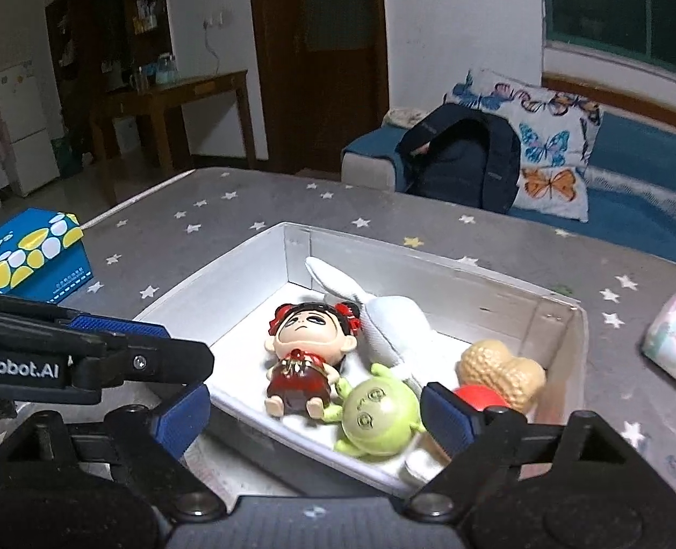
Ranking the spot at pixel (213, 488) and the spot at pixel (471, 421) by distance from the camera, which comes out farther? The spot at pixel (213, 488)
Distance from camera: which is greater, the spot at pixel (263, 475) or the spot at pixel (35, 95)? The spot at pixel (35, 95)
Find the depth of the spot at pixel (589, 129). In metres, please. Approx. 1.27 metres
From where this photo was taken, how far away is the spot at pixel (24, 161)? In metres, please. Approx. 2.97 metres
